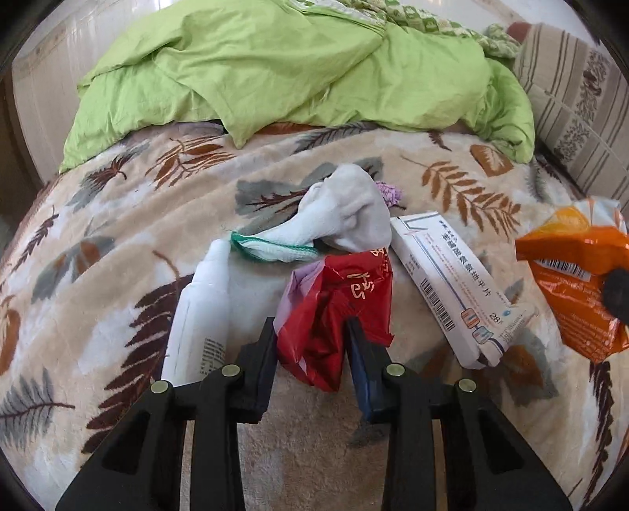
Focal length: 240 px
Depth comparison between the surface at <352, 308> and the surface at <419, 177>: which is farther?
the surface at <419, 177>
Of the surface at <127, 217> and the surface at <289, 427>, which has the smaller depth?
the surface at <289, 427>
Is the surface at <436, 168> farther from the camera than the surface at <429, 149>? (Y/N)
N
need distance the surface at <429, 149> to the surface at <289, 427>
(in inches) Round it.
15 in
Next, the distance between the surface at <419, 177> and the surface at <352, 308>. (in inches) Round it.
8 in
From the camera, how far is the surface at <199, 114>, in inches? Round it.
11 in
What's the 3D distance the surface at <436, 168> to the surface at <199, 114>, in inches? Round it.
13 in
